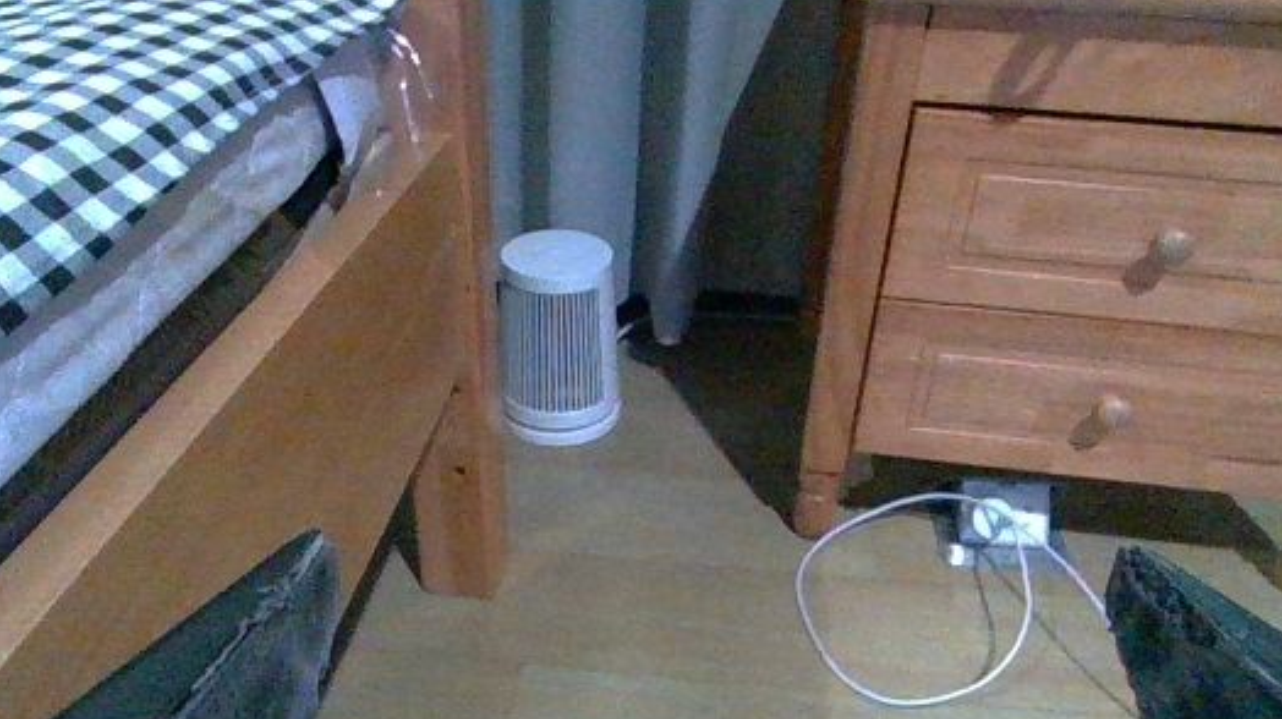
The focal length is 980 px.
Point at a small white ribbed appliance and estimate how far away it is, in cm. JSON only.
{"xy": [559, 341], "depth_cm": 95.5}
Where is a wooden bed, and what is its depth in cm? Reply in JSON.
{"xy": [248, 434], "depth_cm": 35.6}
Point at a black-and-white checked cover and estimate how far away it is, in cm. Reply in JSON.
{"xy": [52, 64], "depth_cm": 33.7}
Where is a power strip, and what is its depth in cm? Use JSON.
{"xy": [1001, 517], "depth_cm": 88.7}
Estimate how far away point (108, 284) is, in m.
0.307
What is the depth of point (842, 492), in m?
0.941
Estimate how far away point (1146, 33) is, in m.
0.615
